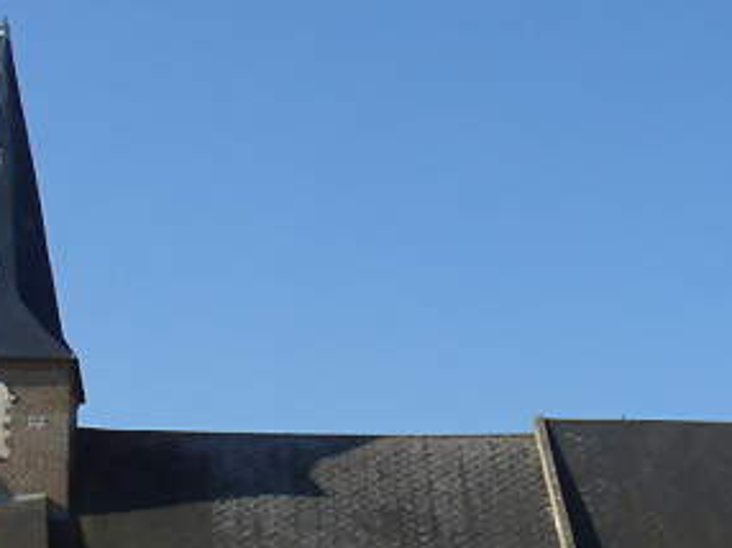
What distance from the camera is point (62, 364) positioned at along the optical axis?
35.3m

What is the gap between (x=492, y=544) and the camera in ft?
116

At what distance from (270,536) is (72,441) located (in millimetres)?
4602

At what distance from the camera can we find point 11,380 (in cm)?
3522

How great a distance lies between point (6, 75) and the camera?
1519 inches

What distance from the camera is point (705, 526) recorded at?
36.3 meters

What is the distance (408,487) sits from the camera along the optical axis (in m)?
37.0

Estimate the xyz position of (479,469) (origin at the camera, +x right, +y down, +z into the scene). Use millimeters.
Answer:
(2448, 4214, 37556)

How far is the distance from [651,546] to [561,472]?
2.74 meters

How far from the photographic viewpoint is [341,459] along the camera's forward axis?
37.6 meters

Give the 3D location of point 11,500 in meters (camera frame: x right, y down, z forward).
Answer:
(-7.03, 4.49, 34.51)

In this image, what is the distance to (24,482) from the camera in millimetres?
34711

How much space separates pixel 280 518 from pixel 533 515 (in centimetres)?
527

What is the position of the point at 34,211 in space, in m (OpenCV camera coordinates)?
(-7.16, -1.35, 37.81)

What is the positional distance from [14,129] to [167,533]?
31.8 ft

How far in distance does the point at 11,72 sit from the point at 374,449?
11.5 m

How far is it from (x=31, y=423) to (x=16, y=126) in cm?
703

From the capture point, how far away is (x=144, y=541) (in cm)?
3451
